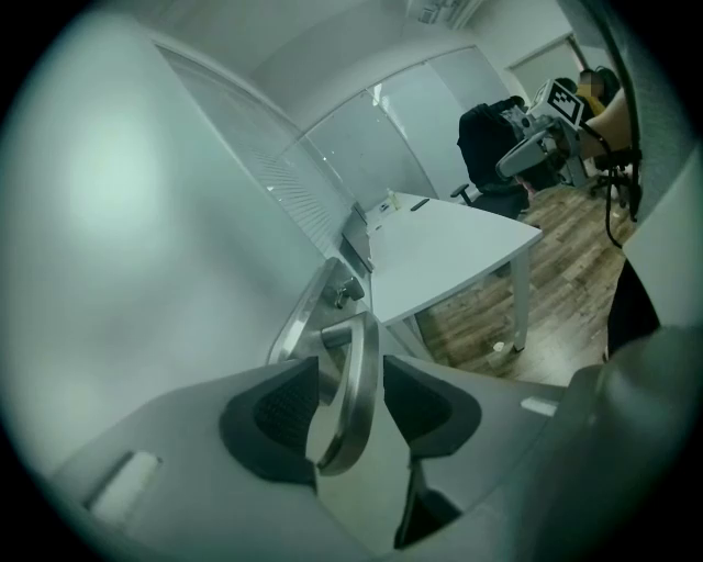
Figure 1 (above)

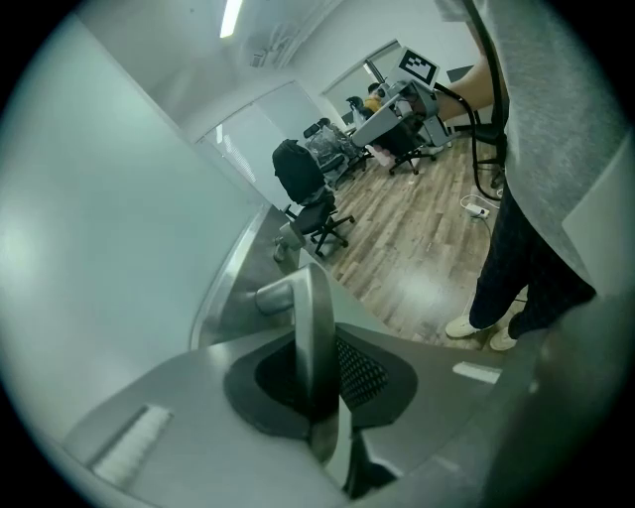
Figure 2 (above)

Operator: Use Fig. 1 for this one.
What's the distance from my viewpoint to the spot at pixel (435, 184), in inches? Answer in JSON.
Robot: {"estimate_in": 83.2}
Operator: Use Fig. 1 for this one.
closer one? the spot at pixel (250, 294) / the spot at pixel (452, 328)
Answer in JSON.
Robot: {"estimate": "spot at pixel (250, 294)"}
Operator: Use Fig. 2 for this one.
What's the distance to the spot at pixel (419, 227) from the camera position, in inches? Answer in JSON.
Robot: {"estimate_in": 43.0}
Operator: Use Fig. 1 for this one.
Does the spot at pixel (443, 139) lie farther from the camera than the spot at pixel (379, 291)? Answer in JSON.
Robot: {"estimate": true}
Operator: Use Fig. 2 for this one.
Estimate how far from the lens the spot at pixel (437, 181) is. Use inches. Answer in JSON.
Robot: {"estimate_in": 47.8}
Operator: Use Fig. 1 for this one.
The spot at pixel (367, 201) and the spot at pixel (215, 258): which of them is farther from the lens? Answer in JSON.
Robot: {"estimate": "spot at pixel (367, 201)"}
